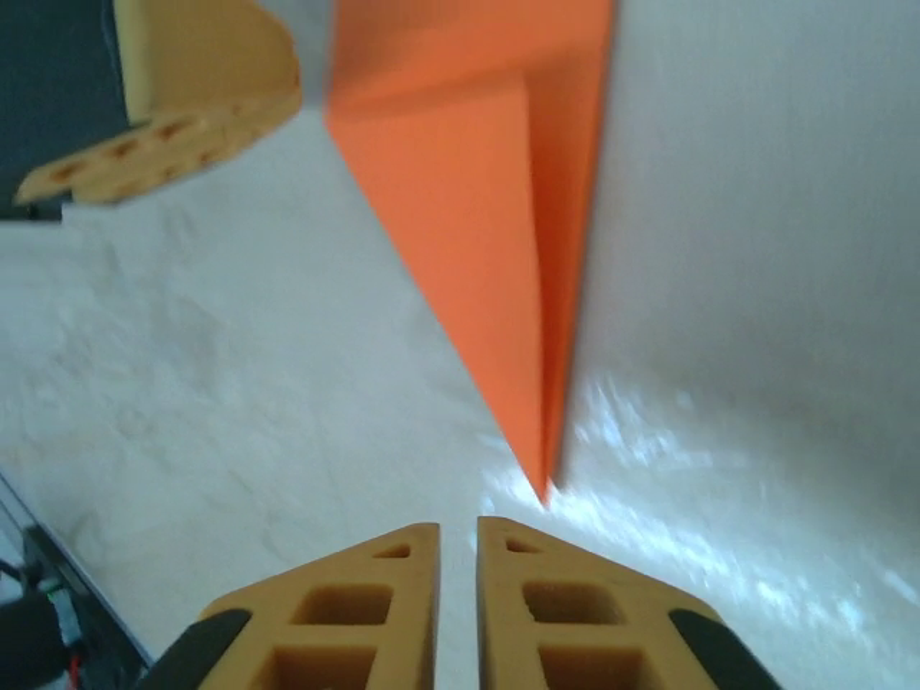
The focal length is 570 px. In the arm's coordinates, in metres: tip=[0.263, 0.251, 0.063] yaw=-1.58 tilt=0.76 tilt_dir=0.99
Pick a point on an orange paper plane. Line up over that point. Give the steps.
Orange paper plane: at (467, 101)
Spot straight below the gripper: (601, 468)
Gap right in the picture ≈ -0.039 m
Gap up in the picture ≈ 0.093 m
Picture right, in the arm's axes = (cos(yaw), sin(yaw)) = (cos(-1.58), sin(-1.58)) = (-0.009, -1.000)
Picture up, in the arm's axes = (-sin(yaw), cos(yaw)) = (1.000, -0.009)
Move = gap right × picture right + gap up × picture up = -0.039 × (-0.009, -1.000) + 0.093 × (1.000, -0.009) = (0.093, 0.038) m
New position = tip + move = (0.263, 0.251) + (0.093, 0.038) = (0.356, 0.289) m
Length of the move = √(0.093² + 0.038²) = 0.100 m
Lined up before moving (within 0.02 m)? 0.100 ≥ 0.02, so no
